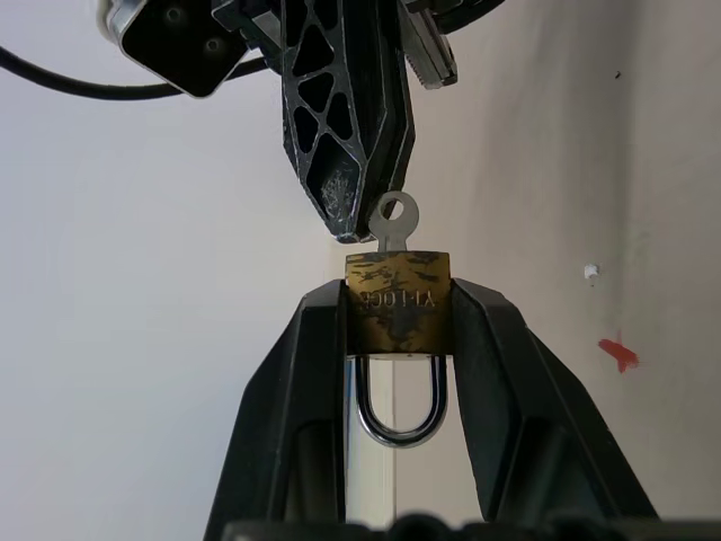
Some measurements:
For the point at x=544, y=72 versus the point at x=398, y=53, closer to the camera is the point at x=398, y=53.
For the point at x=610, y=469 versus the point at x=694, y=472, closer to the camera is the point at x=610, y=469.
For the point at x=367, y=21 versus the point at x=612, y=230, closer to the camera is the point at x=367, y=21.
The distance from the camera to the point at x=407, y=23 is 12 centimetres.
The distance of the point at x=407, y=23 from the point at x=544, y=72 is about 11 centimetres.
